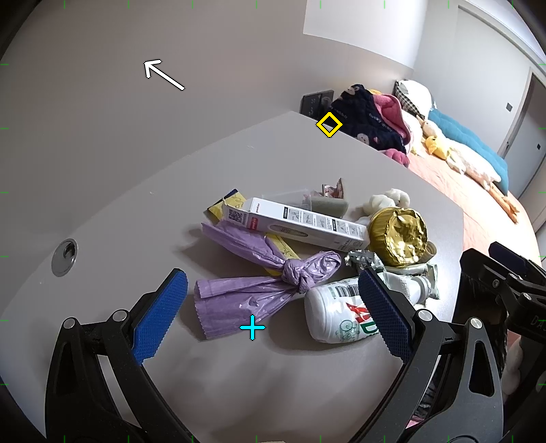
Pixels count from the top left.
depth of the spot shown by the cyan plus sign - 17.9 centimeters
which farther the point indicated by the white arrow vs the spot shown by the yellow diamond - the spot shown by the yellow diamond
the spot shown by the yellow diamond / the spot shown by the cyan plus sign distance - 57.4 centimeters
